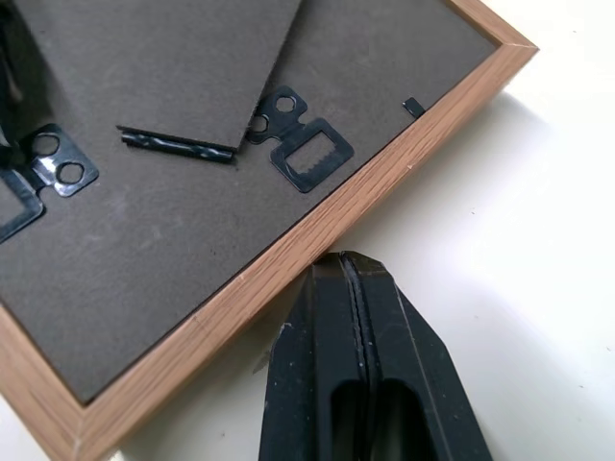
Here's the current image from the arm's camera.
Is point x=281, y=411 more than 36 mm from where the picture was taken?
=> yes
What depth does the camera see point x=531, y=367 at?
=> around 106 mm
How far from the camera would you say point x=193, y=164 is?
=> around 99 mm
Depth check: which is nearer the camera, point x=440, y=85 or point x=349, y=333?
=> point x=349, y=333
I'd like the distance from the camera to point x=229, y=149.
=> around 101 mm
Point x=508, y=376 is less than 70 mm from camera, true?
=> no
